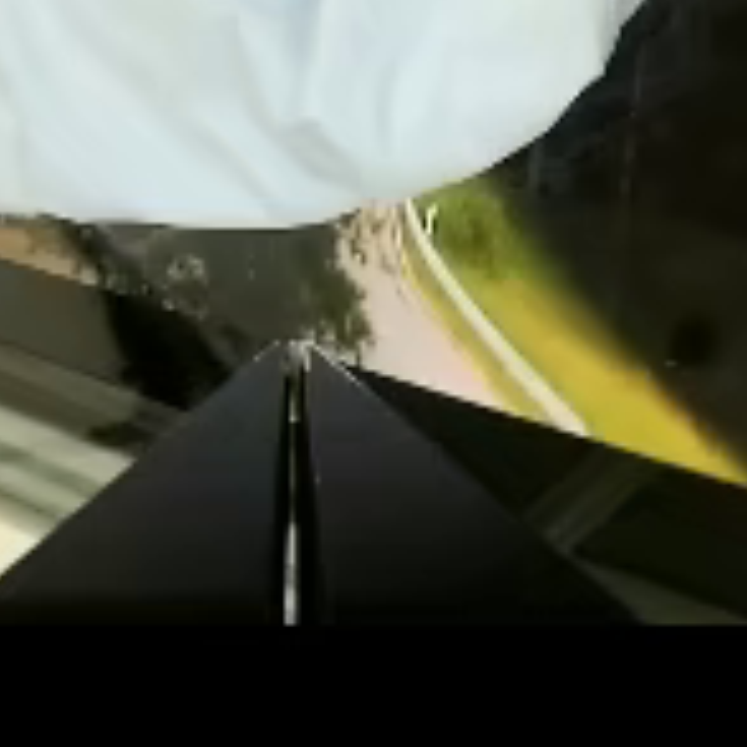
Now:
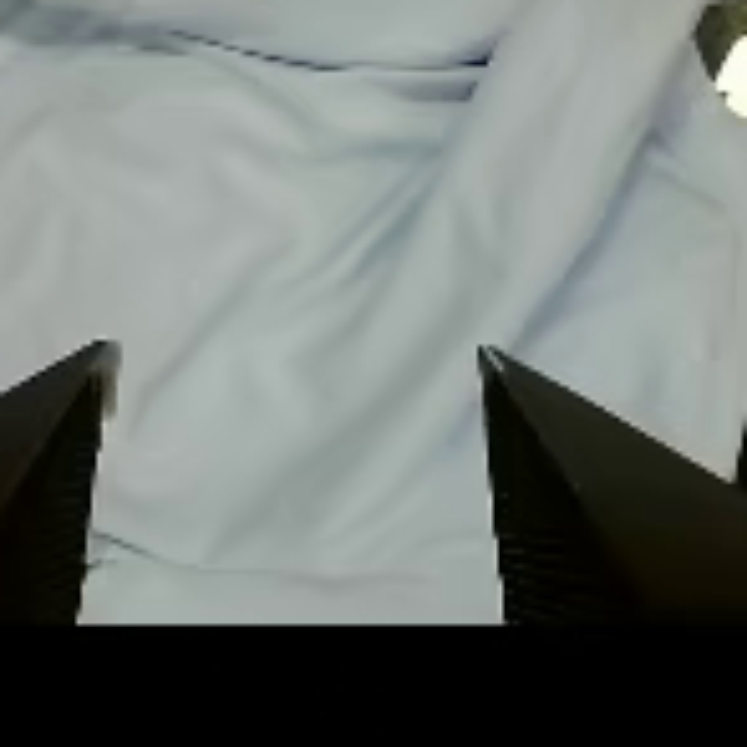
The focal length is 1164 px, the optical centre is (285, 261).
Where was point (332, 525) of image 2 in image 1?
[463, 121]
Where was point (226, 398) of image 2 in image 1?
out of view
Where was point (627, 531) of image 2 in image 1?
on the gripper
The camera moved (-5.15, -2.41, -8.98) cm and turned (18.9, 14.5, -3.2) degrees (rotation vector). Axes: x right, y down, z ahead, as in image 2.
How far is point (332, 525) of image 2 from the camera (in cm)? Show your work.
In image 1: (463, 121)
Lens distortion: small
Without the rotation = (463, 121) rotated by (-18.9, -14.5, 3.2) degrees = (161, 513)
Parallax in x = 161 − 332 = -171 px
Pixels from centre = 161 − 285 = -124 px
Depth = (focal length × move right − pixels from centre × move ahead) / parallax = (1164 × (-5.15) − (-124) × (-8.98)) / (-171) = (-5994.6 − 1113.52) / (-171) = -7108.12 / (-171) = 41.6 cm
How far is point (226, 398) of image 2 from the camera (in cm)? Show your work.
In image 1: out of view, so can't triangulate
Depth ≈ 43.1 cm
